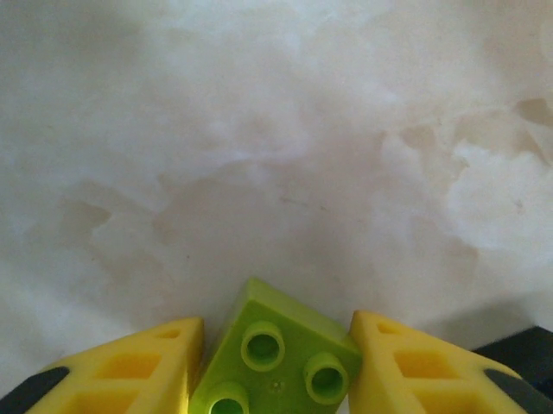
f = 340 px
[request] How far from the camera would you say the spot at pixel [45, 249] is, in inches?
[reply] Roughly 3.7 in from the viewpoint.
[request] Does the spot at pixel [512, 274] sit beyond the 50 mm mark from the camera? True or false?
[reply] true
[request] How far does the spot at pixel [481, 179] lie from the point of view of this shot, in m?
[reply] Maybe 0.100 m.
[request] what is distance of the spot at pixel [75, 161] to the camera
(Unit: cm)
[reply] The camera is 9.3 cm from the spot at pixel [75, 161].
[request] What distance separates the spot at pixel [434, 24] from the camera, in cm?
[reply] I'd estimate 9.7 cm.
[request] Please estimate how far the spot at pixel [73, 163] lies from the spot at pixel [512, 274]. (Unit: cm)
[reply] Close to 13.1 cm.
